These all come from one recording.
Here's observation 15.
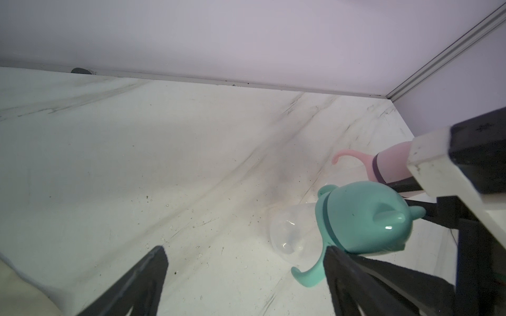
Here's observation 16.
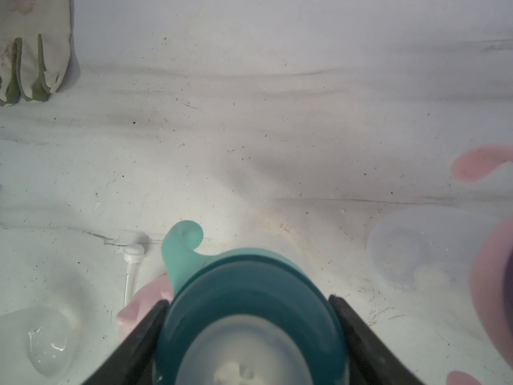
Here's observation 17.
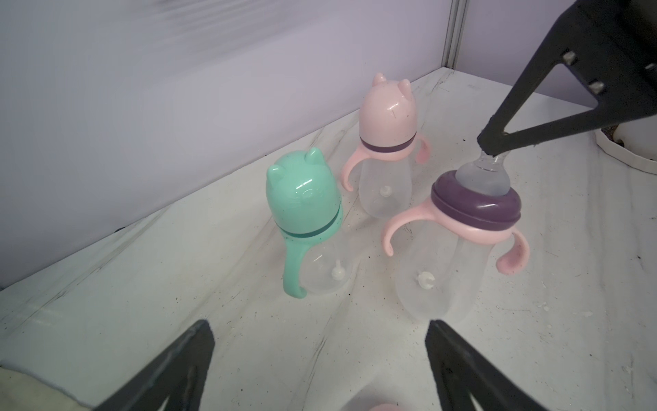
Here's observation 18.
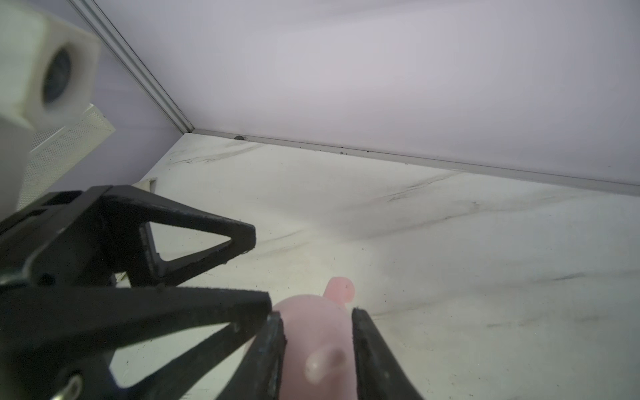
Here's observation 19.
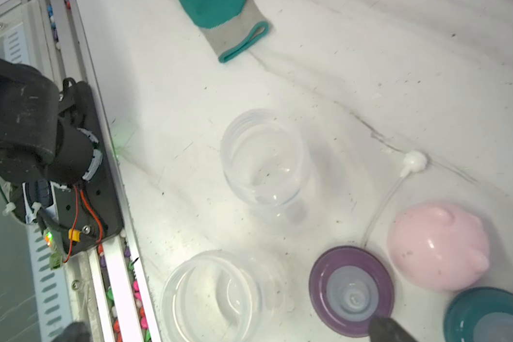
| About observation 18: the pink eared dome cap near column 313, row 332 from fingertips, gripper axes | Left by 0.2cm, then down by 0.7cm, then forward by 0.1cm |
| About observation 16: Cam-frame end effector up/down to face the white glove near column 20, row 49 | Up |
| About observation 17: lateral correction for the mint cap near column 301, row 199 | Left by 1.7cm |
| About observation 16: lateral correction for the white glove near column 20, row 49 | Left |
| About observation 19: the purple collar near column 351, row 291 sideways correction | Right by 9.8cm |
